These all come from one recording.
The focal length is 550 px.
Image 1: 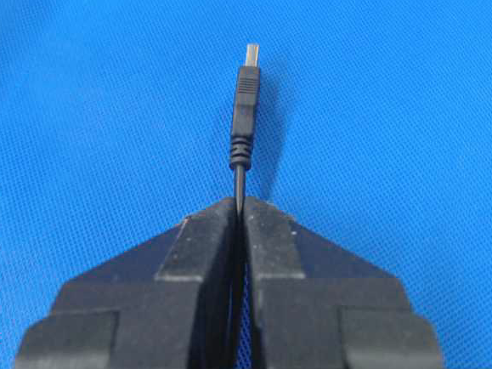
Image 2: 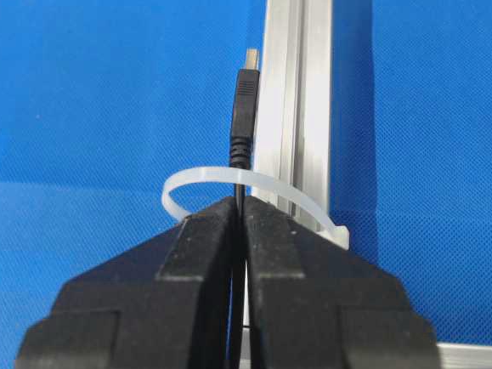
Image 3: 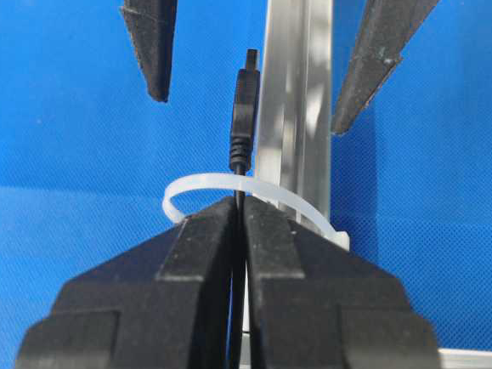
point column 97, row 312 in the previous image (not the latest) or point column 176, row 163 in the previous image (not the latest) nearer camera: Point column 97, row 312 in the previous image (not the latest).
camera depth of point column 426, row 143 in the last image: 24 centimetres.
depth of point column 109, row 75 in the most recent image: 27 centimetres.
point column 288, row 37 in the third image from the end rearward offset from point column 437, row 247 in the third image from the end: 3 centimetres.
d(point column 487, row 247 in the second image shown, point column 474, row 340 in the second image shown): 4 centimetres.
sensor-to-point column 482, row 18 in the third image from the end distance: 19 centimetres.
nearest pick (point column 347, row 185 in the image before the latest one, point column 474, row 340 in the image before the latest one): Point column 474, row 340 in the image before the latest one.
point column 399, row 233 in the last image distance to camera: 23 centimetres.
